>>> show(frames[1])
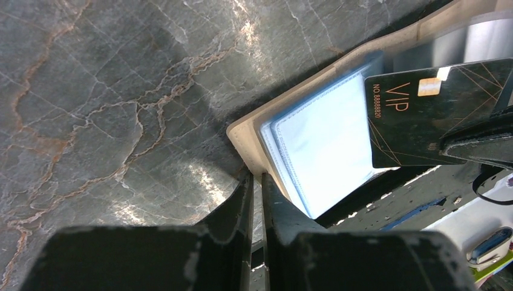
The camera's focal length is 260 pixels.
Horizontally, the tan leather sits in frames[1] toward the right.
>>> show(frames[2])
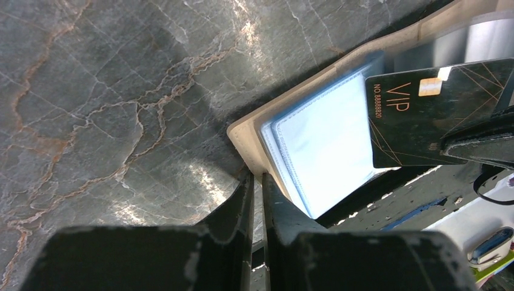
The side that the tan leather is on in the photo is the right.
